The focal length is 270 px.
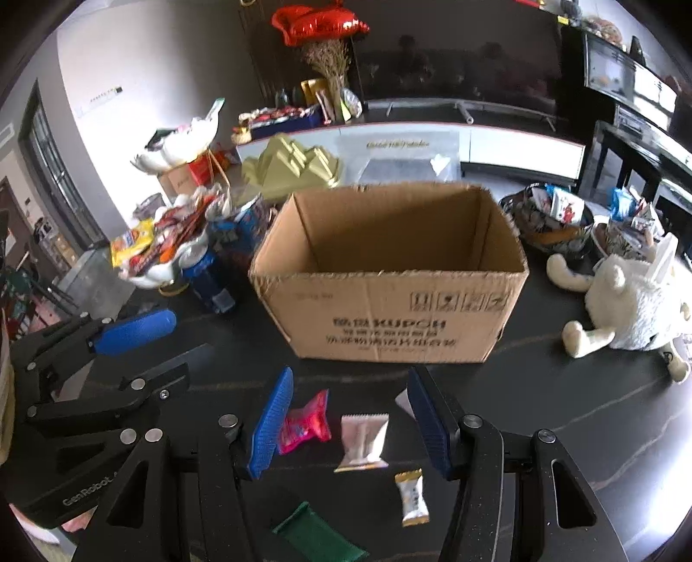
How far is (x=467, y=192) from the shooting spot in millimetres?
267

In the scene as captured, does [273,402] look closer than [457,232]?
Yes

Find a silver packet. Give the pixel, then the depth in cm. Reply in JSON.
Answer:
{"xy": [362, 441], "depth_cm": 23.8}

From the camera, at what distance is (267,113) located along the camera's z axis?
1.23 meters

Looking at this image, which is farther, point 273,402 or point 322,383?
point 322,383

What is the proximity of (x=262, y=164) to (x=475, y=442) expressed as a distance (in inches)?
19.38

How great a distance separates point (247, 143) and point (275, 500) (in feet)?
5.28

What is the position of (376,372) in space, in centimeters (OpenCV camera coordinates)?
(3.2, 8.9, 30.6)

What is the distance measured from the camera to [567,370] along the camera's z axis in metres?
0.25

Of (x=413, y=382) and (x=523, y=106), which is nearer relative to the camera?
(x=413, y=382)

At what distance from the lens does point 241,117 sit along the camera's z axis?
4.012ft

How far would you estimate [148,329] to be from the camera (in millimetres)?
128

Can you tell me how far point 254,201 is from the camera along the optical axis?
352mm

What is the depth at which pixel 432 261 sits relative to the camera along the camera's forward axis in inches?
13.99

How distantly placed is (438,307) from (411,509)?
19.8 cm

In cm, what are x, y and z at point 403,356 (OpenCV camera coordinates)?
(5.9, 6.5, 28.7)

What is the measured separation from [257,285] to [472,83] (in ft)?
5.13

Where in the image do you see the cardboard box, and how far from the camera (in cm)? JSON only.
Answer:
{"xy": [389, 311], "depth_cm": 22.2}

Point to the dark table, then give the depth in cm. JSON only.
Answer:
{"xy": [562, 411], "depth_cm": 22.0}

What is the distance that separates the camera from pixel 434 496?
204 mm
